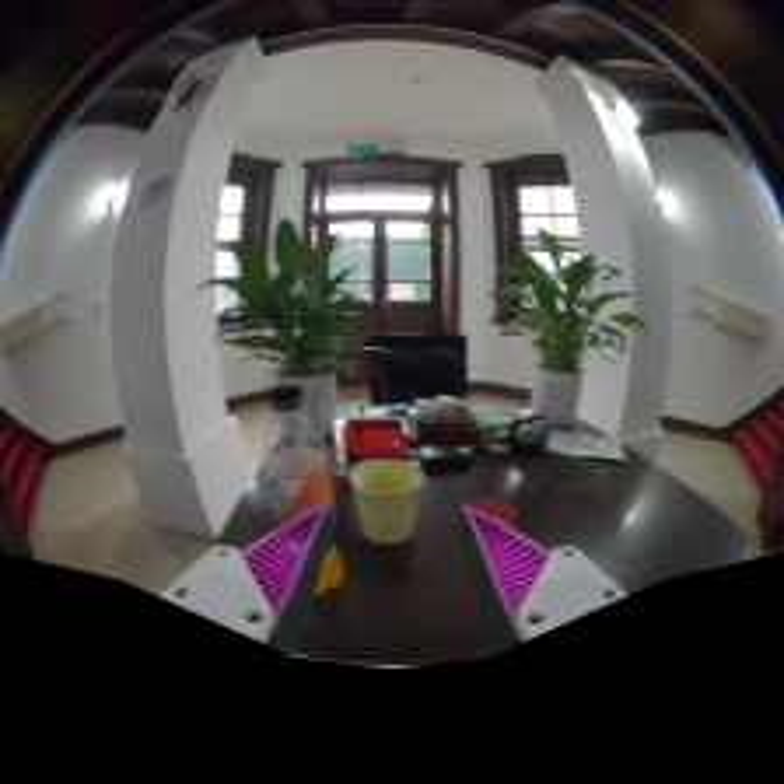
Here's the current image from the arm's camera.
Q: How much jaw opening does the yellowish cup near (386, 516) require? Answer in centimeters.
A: about 8.5cm
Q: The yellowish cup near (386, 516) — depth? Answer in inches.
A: about 15.2in
